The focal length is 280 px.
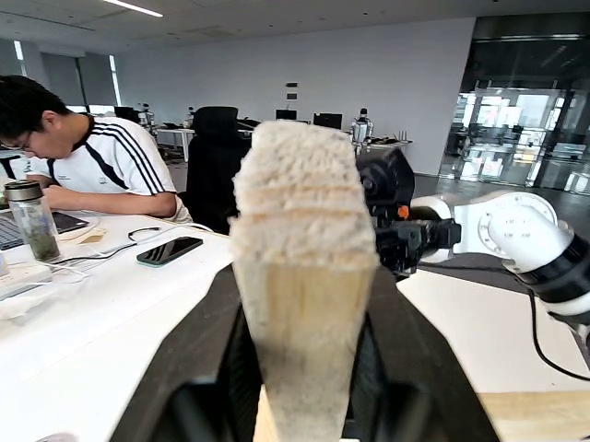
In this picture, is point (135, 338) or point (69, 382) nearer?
point (69, 382)

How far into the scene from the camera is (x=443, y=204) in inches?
11.32

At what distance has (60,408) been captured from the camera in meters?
0.34

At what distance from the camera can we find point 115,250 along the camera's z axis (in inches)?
29.06

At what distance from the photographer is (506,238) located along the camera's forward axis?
10.57 inches

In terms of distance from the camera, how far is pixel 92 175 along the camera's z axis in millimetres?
1019

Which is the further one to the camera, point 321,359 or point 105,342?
point 105,342

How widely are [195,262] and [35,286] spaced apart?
308 mm

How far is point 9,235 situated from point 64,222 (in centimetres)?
13.8

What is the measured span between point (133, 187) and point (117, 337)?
72.7cm

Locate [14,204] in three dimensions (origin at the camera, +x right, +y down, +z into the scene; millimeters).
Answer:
(-626, -80, 603)

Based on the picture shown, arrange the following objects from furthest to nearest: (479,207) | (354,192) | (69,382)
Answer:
(69,382) > (479,207) > (354,192)

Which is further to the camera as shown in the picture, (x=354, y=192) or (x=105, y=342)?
(x=105, y=342)

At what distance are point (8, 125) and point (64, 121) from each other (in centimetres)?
14.4

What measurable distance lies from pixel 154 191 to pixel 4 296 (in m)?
0.57

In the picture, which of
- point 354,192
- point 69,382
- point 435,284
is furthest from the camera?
point 435,284

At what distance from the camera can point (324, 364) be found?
2.54 inches

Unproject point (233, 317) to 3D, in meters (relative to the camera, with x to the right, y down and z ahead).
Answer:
(-0.015, 0.017, 0.061)

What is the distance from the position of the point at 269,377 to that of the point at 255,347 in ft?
0.04

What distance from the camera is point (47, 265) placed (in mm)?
610

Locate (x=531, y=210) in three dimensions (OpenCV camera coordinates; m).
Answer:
(0.213, -0.029, 0.259)

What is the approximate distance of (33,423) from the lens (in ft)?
1.04

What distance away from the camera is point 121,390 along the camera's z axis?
0.36m
